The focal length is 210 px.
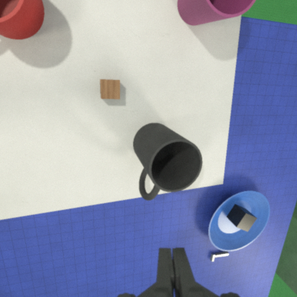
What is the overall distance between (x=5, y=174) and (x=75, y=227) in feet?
0.470

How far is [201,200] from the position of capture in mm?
418

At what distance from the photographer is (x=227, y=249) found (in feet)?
1.482

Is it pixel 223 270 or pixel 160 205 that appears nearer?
pixel 160 205

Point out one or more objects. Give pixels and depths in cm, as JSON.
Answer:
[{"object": "block", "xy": [109, 89], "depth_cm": 28.3}, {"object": "hex key", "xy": [218, 255], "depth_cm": 46.9}, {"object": "plate", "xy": [232, 234], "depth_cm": 46.4}, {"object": "mug", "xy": [167, 162], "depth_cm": 34.1}]

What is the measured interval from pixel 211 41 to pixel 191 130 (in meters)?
0.144

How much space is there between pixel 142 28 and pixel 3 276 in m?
0.465

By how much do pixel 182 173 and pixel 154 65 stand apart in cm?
16.9

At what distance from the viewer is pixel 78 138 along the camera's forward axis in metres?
0.318

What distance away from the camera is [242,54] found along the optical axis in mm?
345

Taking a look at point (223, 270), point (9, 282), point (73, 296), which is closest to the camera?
point (9, 282)

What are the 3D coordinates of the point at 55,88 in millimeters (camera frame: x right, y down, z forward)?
(-129, -83, 290)

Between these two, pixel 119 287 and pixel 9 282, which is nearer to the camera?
pixel 9 282

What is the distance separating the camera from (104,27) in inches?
11.09

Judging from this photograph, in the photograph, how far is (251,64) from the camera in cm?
35.4

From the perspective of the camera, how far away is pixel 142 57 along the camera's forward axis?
1.003 feet

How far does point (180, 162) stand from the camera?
0.314m

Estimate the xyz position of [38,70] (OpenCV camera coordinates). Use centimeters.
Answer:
(-14.7, -10.4, 27.8)
